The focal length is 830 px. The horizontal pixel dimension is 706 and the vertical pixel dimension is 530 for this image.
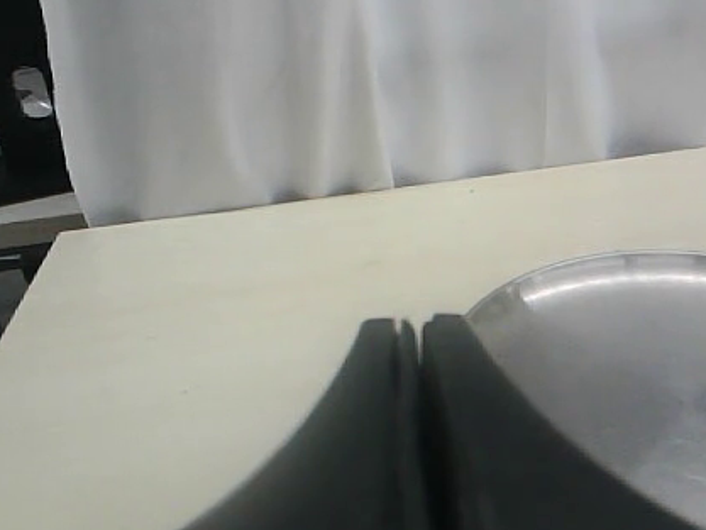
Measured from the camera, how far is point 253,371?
1.630ft

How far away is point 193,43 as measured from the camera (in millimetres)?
618

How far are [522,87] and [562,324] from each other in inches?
9.84

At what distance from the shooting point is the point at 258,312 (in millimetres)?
552

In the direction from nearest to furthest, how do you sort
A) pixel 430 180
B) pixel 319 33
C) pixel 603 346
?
pixel 603 346 < pixel 319 33 < pixel 430 180

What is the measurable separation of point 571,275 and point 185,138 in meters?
0.32

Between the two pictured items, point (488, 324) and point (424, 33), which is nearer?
point (488, 324)

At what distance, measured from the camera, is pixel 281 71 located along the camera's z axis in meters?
0.63

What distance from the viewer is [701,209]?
60.5cm

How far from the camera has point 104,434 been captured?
1.521 ft

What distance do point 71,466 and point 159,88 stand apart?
301 mm

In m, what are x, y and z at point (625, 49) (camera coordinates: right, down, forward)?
(0.221, -0.174, 0.652)

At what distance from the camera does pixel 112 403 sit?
48.5 centimetres

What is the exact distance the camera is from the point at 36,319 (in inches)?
22.60

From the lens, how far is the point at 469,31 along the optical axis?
24.85 inches

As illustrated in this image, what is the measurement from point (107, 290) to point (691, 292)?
1.274ft

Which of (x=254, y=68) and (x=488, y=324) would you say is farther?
(x=254, y=68)

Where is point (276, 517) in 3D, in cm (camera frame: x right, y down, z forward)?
(-0.6, 2.0, 6.8)

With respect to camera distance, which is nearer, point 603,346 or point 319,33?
point 603,346

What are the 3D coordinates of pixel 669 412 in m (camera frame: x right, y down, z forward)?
(0.157, 0.073, 0.413)

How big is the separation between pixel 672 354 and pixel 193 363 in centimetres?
27.5

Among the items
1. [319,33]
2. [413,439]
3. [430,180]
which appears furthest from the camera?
[430,180]

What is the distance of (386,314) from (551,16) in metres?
0.28
